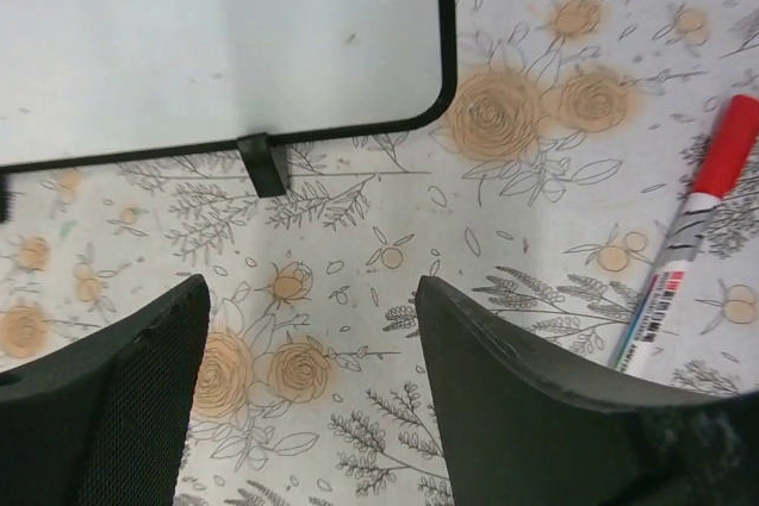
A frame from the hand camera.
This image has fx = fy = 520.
### If the image is split into two equal columns numbered 0 and 1 from the left, which holds the marker at pixel <734, 139>, column 1 or column 0?
Column 1

### Judging by the camera image, is 'the gripper is not to the left of the marker at pixel <734, 139>' true or false?
False

